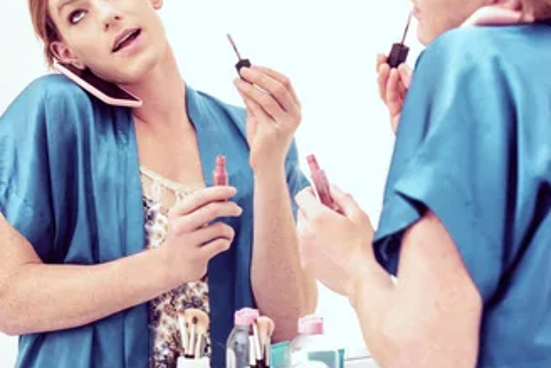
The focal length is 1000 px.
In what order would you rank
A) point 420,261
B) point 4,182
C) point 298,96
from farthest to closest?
point 298,96 → point 4,182 → point 420,261

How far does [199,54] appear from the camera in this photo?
1660mm

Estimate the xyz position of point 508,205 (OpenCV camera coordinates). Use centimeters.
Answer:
(26, 2, 113)

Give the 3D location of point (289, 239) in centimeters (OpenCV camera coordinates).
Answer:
(2, 9, 172)

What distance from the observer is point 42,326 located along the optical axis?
59.3 inches

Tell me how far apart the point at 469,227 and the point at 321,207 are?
0.90ft

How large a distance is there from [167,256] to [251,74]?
13.5 inches

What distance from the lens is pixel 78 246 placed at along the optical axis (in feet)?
5.00

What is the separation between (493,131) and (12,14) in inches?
29.2

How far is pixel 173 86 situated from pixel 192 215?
0.22m

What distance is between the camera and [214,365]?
166 cm

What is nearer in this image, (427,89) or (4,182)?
(427,89)

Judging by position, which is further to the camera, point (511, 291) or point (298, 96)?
point (298, 96)

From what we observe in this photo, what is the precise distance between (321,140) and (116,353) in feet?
1.75

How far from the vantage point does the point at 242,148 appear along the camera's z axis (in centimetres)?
170

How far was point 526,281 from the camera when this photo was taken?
113cm

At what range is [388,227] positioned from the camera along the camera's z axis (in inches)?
44.6

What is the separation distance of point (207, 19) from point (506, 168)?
704 millimetres

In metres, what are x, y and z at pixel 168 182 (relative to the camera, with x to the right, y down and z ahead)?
(-0.17, 0.00, 1.62)

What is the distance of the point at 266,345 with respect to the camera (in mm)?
1671

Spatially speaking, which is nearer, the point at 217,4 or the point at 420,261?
the point at 420,261

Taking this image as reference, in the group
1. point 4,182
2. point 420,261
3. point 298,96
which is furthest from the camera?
point 298,96

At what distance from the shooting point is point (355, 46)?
186cm
